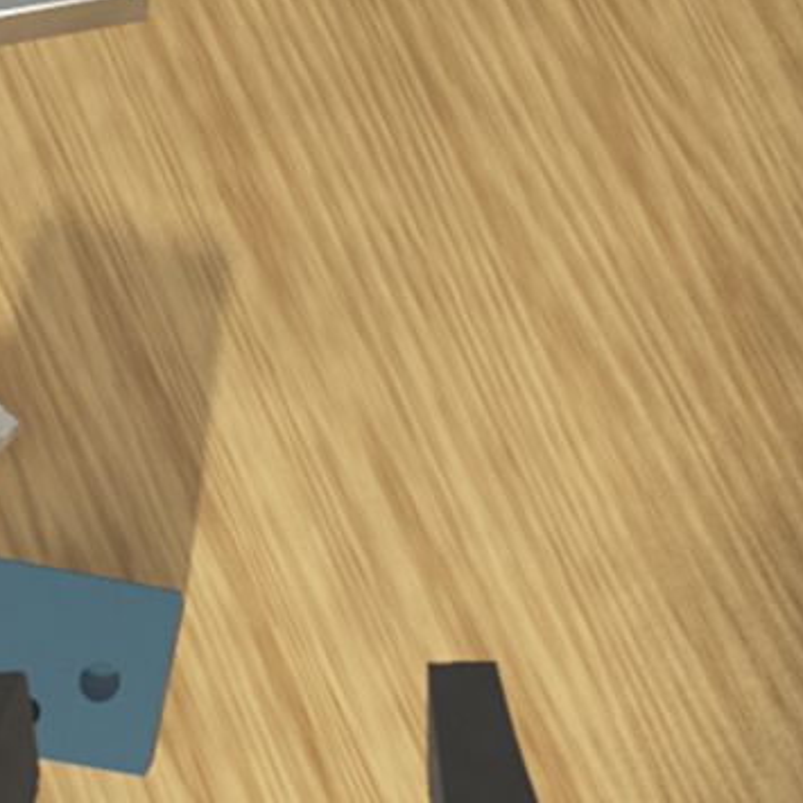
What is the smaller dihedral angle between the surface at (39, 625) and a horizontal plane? 0°.
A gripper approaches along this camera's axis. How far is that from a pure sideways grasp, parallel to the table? 76°.
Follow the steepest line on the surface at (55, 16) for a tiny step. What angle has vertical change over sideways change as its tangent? 89°.
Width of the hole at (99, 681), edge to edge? 0.4 inches.
